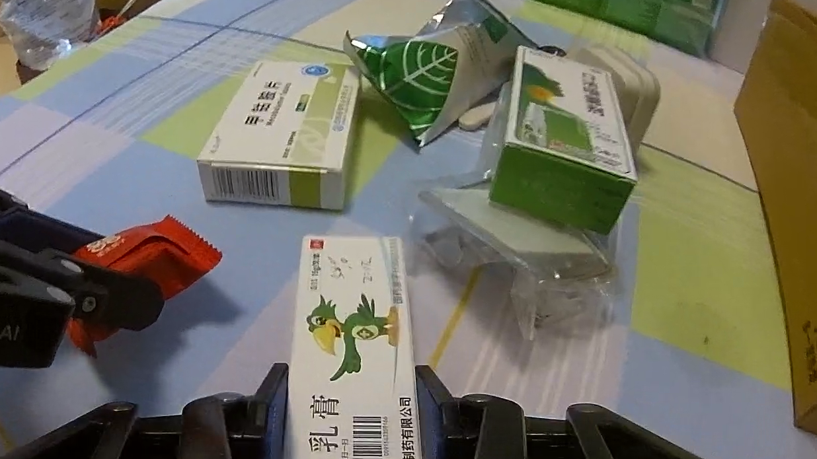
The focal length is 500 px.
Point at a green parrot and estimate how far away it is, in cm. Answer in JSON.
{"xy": [365, 324], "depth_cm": 14.7}
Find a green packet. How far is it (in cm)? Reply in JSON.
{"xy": [435, 74], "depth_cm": 28.3}
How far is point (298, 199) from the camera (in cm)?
23.5
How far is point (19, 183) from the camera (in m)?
0.26
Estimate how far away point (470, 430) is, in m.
0.10
